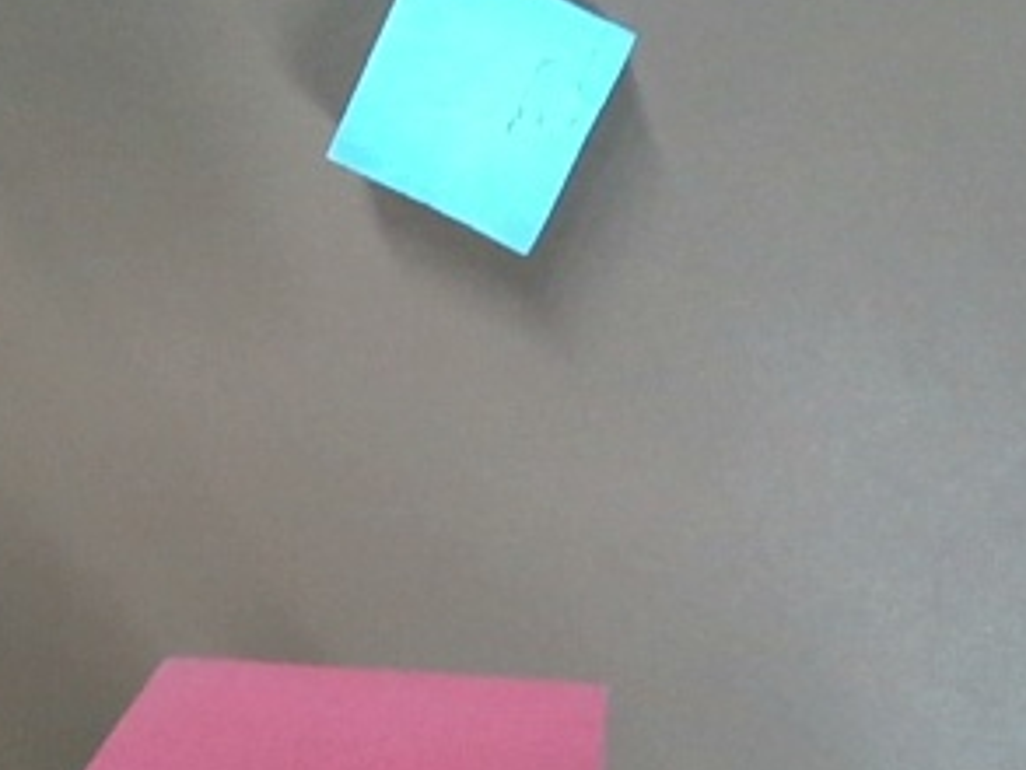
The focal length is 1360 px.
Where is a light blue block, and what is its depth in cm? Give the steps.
Location: (484, 89)
Edge pixels: (379, 43), (582, 145)
Size in pixels = √((582 − 379)² + (145 − 43)²) = 227 px
Physical size ≈ 5.7 cm
Distance = focal length × physical size ÷ size in pixels = 1360 × 5.7 ÷ 227 = 34.1 cm
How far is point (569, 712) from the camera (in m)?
0.163
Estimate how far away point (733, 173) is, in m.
0.400
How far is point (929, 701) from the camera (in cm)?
44.3
